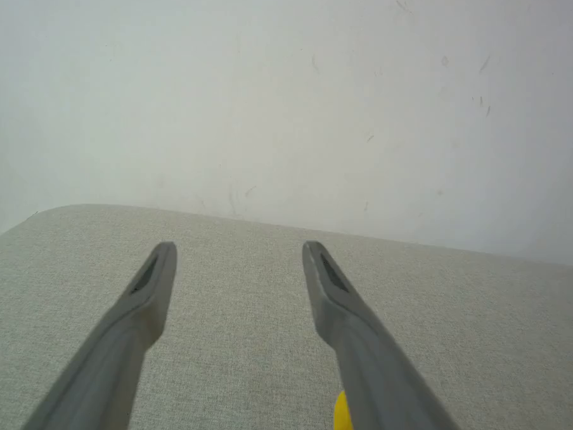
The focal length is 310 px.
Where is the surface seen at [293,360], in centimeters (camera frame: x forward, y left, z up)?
(24.5, -0.5, -11.2)

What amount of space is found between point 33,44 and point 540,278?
2.730 feet

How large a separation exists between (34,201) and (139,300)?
768 mm

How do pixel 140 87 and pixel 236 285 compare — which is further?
pixel 140 87

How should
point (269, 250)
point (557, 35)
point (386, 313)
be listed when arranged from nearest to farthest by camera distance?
1. point (386, 313)
2. point (269, 250)
3. point (557, 35)

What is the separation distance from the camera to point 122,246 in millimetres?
360

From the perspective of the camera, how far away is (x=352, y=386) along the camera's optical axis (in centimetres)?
6.7

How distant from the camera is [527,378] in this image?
0.26m

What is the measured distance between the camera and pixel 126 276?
12.11 inches

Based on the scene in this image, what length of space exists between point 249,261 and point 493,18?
20.15 inches

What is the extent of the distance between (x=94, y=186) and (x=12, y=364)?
0.49 meters

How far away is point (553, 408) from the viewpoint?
24.2 cm

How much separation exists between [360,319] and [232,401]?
180mm

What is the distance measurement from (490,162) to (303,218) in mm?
350

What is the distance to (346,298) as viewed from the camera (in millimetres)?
77

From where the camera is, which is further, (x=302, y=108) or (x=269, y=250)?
(x=302, y=108)

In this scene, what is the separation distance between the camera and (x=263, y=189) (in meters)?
0.62

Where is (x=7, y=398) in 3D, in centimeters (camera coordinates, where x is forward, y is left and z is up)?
(18.6, 18.7, -12.5)

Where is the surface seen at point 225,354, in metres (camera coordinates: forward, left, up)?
(0.240, 0.048, -0.108)

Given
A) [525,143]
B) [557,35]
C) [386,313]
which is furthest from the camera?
[525,143]

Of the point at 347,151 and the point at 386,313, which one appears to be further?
the point at 347,151

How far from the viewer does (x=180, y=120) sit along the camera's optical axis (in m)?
0.55

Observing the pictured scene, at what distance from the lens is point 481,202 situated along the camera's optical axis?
633mm
